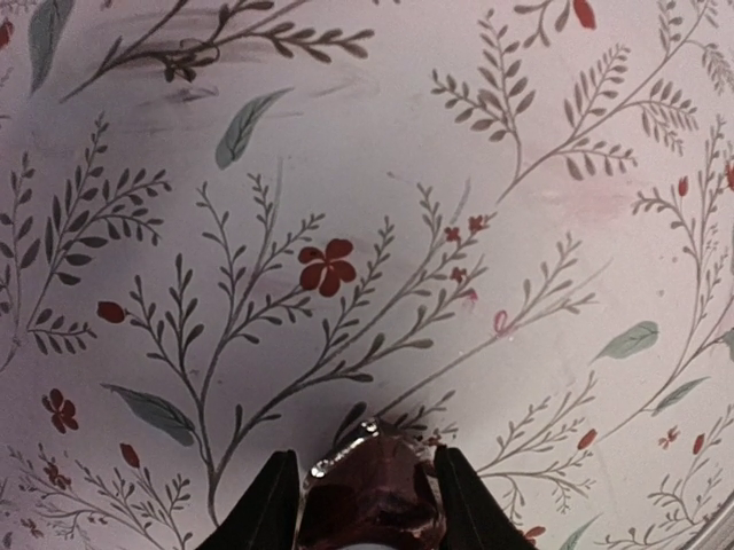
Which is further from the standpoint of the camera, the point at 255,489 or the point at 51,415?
the point at 51,415

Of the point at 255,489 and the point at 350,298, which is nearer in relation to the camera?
the point at 255,489

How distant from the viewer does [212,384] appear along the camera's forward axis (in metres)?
0.097

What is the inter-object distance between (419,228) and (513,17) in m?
0.063

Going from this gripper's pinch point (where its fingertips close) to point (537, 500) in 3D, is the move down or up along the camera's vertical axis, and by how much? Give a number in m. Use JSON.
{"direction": "down", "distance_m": 0.027}

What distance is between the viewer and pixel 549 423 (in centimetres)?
10.3

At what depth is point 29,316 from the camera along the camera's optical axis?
0.092 metres

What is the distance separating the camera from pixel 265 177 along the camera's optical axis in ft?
0.290

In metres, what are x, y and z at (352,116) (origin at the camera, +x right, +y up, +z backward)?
(-0.003, 0.036, -0.087)

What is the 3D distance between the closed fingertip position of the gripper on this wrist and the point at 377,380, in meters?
0.024

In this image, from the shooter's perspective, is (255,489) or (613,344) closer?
(255,489)

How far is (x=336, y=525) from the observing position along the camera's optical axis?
70 millimetres

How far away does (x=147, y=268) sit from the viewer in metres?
0.091

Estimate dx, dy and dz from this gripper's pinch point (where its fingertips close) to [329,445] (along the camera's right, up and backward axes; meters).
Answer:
(-0.010, 0.003, -0.008)

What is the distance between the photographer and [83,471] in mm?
102

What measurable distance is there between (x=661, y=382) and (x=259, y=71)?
6.07 inches

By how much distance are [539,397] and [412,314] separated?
1.85 inches

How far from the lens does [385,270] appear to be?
93 millimetres

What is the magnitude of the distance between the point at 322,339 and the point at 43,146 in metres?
0.099

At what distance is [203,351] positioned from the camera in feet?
0.313

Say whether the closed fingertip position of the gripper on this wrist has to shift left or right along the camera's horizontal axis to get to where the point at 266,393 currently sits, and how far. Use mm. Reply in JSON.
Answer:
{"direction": "left", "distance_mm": 26}

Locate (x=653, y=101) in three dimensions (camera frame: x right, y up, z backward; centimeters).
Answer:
(8.6, 5.0, -8.7)

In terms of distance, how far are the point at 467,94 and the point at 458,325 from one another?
0.058 meters

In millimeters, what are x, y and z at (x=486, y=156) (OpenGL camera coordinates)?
(30, 27, -89)
